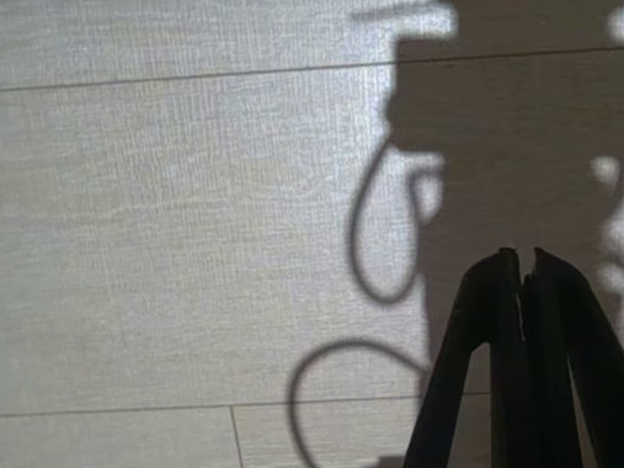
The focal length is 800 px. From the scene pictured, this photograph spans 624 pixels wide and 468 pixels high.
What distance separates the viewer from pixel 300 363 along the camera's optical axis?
491 mm

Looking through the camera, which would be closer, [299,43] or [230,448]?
[299,43]

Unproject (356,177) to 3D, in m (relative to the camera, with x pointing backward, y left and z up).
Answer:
(-0.457, -0.027, 0.031)

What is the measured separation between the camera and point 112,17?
46.0 centimetres

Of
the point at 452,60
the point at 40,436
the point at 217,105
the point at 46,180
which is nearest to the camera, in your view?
the point at 452,60

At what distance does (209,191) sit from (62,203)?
8.7cm

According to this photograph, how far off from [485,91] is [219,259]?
7.10 inches

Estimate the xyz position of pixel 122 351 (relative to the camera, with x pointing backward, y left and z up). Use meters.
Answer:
(-0.511, 0.113, -0.073)

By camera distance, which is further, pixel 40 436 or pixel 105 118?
pixel 40 436

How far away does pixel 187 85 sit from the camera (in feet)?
1.514

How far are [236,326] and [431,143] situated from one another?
6.31 inches

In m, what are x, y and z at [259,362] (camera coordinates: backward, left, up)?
(-0.496, 0.030, -0.079)

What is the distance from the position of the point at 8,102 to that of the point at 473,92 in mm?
256

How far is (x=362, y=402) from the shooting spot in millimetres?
491

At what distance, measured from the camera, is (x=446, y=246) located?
45.6 centimetres

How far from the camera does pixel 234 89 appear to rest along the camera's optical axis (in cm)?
45.7

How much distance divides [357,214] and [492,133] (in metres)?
0.089

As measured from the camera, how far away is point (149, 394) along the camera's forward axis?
51.5 centimetres

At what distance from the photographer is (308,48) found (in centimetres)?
44.4

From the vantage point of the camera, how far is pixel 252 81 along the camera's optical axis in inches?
17.89

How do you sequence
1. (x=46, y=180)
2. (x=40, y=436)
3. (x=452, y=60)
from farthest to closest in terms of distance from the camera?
(x=40, y=436)
(x=46, y=180)
(x=452, y=60)

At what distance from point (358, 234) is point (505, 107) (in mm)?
109
